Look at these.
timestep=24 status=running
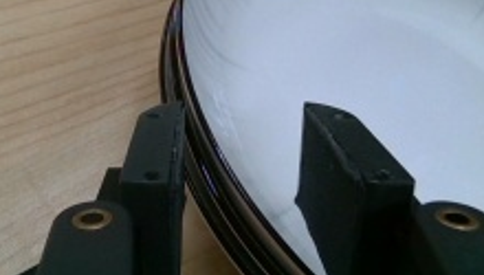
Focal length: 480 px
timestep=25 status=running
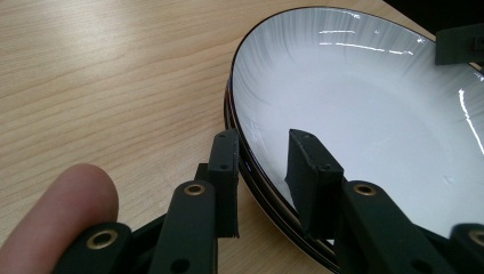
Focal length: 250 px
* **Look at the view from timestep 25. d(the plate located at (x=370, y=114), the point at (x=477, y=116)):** 0.070 meters
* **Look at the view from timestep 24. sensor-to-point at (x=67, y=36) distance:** 0.164 meters
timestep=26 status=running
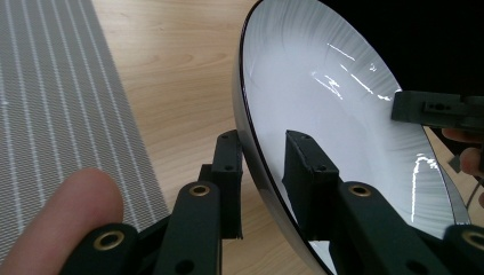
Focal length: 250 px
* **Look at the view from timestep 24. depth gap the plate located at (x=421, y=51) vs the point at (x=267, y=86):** 0.041 meters
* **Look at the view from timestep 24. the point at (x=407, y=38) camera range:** 0.203 meters
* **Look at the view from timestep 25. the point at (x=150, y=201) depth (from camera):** 0.127 meters
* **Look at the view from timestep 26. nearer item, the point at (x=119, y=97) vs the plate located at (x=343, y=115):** the plate located at (x=343, y=115)
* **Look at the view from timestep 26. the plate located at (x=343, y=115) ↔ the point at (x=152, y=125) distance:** 0.167 meters
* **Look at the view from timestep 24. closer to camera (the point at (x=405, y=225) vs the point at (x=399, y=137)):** the point at (x=405, y=225)
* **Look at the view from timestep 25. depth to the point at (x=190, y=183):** 0.069 meters
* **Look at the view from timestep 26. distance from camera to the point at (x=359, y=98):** 0.192 meters
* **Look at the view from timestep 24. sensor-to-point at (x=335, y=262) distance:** 0.083 meters
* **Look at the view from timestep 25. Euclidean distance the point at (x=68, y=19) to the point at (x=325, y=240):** 0.226 meters
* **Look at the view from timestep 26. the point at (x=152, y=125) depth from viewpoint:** 0.234 meters
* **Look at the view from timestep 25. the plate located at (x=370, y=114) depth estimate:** 0.175 meters
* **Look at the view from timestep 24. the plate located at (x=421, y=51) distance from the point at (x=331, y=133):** 0.134 meters
